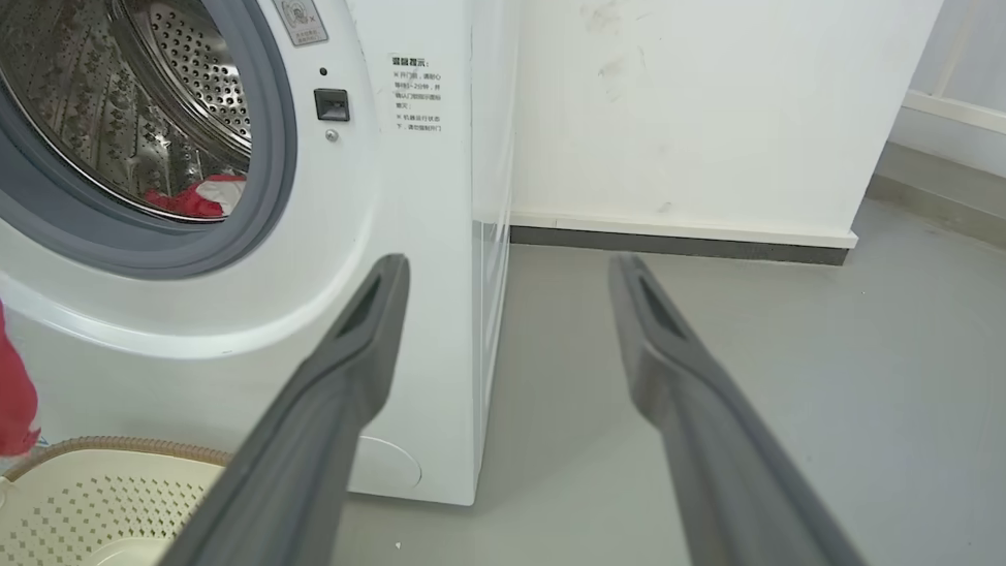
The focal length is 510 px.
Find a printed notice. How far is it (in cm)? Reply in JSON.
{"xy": [418, 94], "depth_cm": 32.4}
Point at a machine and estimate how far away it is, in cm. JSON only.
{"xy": [180, 71], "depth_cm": 77.0}
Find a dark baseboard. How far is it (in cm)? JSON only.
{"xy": [538, 237], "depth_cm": 108.0}
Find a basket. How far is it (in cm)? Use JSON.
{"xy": [93, 505], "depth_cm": 51.9}
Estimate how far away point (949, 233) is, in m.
1.124
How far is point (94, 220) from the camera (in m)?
0.479
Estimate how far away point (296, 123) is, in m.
0.365
